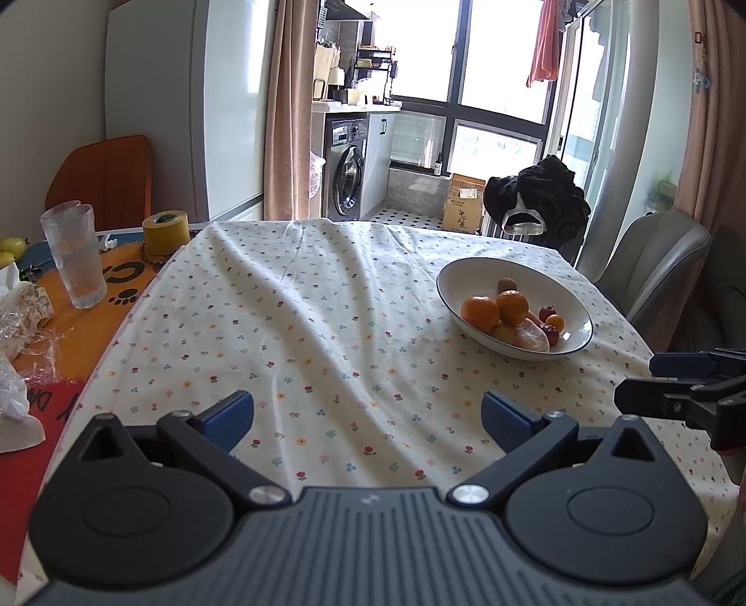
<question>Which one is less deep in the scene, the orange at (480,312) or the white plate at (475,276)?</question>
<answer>The orange.</answer>
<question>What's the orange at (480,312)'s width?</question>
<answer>44mm.</answer>
